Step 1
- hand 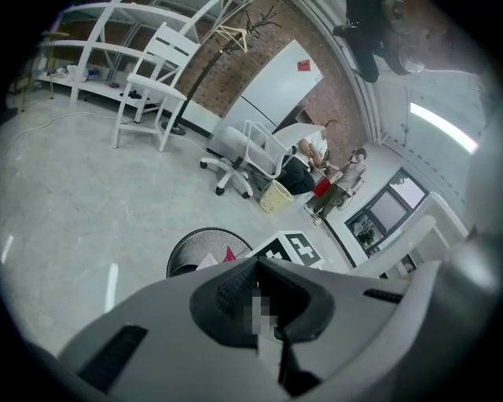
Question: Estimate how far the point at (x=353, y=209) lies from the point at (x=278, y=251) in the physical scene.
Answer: Somewhere around 3414mm.

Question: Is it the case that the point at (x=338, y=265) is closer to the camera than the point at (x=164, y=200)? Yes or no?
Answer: no

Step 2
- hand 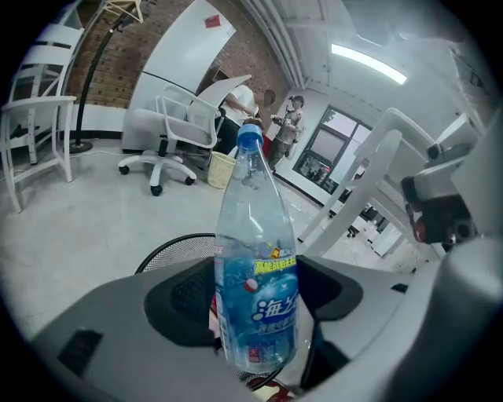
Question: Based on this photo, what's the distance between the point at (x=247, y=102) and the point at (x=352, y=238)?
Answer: 2606mm or so.

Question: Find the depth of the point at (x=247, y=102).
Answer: 1095mm.

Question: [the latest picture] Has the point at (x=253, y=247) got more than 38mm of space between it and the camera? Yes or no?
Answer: yes

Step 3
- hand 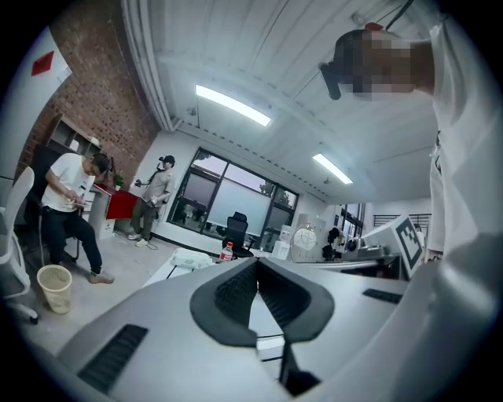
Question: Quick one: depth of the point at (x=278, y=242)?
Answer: The camera is 3044mm from the point at (x=278, y=242).

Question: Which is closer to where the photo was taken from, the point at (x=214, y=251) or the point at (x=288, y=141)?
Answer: The point at (x=288, y=141) is closer.

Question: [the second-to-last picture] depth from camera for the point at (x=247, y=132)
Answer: The camera is 109mm from the point at (x=247, y=132).

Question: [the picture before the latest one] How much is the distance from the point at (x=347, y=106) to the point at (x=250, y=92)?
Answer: ~2907mm

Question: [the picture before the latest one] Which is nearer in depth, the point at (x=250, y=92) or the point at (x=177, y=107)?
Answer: The point at (x=177, y=107) is nearer.

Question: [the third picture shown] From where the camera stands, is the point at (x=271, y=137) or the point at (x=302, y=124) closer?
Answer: That's the point at (x=302, y=124).

